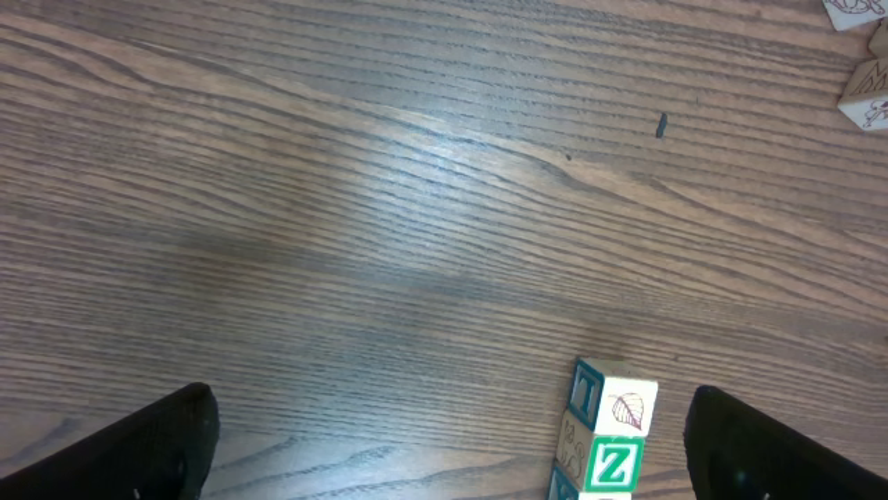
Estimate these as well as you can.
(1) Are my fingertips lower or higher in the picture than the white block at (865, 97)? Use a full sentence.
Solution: In the picture, the fingertips appear lower than the white block at (865, 97).
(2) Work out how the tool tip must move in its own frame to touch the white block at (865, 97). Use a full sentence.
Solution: The three-part move needed to put the fingertips on the white block at (865, 97) is 0.236 metres to the right, 0.039 metres up and 0.193 metres forward.
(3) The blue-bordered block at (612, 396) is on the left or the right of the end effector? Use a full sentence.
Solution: The side of the gripper that the blue-bordered block at (612, 396) is on is the right.
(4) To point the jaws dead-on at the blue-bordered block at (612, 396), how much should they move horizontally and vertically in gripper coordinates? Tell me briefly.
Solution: Move 0.082 metres to the right and 0.088 metres down.
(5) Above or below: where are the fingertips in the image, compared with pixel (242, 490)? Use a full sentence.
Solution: In the image, the fingertips are above pixel (242, 490).
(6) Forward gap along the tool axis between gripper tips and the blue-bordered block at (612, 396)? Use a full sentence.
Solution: Measured along the approach axis, the fingertips are short of the blue-bordered block at (612, 396) by 0.096 metres.
